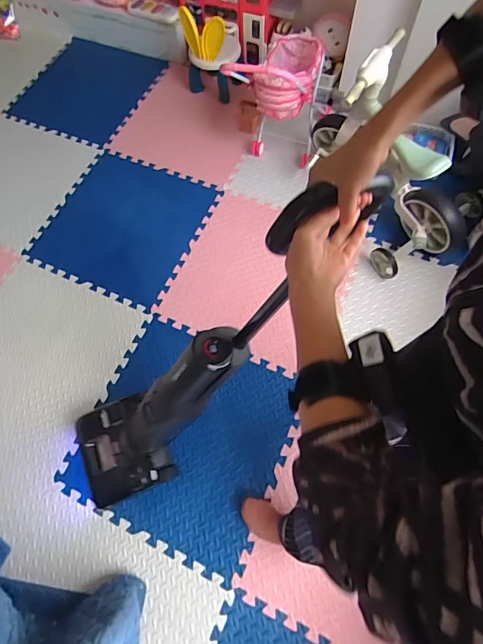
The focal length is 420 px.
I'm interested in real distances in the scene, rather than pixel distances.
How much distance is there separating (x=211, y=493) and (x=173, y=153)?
1.289 metres

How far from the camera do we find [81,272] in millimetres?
1482

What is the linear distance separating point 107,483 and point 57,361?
44.7 centimetres

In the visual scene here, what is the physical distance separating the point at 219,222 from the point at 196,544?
3.366 ft

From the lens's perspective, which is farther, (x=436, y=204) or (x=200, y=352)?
(x=436, y=204)

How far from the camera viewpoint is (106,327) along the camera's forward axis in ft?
4.670

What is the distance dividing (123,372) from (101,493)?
13.78 inches

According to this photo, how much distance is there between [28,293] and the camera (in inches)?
58.07

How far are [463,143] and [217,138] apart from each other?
3.205 ft

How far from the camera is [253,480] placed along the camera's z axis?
1250 mm

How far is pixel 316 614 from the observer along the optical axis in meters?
1.136

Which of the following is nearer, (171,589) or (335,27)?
(171,589)

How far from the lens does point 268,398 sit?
133.2 cm

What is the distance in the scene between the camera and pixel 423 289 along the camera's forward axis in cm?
144.8

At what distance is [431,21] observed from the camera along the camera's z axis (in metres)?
1.252

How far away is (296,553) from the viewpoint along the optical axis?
1083 mm

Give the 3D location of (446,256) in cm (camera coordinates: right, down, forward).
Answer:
(70.3, -22.8, 145.8)

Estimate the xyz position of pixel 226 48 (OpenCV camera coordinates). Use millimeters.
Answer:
(-62, -1129, 1626)

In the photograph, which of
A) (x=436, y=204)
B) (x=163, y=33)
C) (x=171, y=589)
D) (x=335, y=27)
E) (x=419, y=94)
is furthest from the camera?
(x=163, y=33)

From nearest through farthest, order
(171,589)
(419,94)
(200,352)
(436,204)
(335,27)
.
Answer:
(419,94) < (200,352) < (171,589) < (436,204) < (335,27)

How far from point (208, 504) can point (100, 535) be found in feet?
0.986

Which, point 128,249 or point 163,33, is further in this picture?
point 163,33

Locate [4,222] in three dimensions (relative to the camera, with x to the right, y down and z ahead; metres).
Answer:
(-0.906, -0.379, 1.551)
